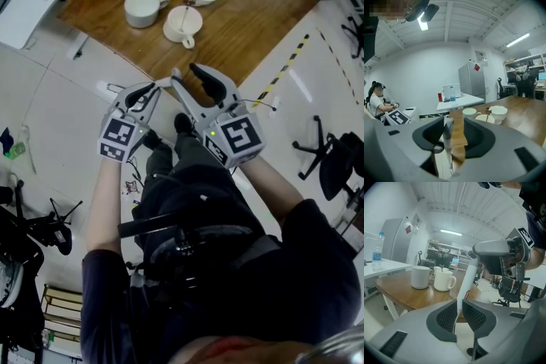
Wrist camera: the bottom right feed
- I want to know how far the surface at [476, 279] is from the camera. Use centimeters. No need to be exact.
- I'd say 280 centimeters.
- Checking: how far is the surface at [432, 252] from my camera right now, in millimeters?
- Roughly 3112 millimeters from the viewpoint.
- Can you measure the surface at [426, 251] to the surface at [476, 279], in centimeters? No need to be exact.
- Best guess: 342 centimeters.
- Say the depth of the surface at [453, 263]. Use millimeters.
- Approximately 2795 millimeters.
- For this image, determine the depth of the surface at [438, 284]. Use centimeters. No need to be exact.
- Somewhere near 24 centimeters.
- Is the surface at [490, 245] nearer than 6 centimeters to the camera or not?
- No.
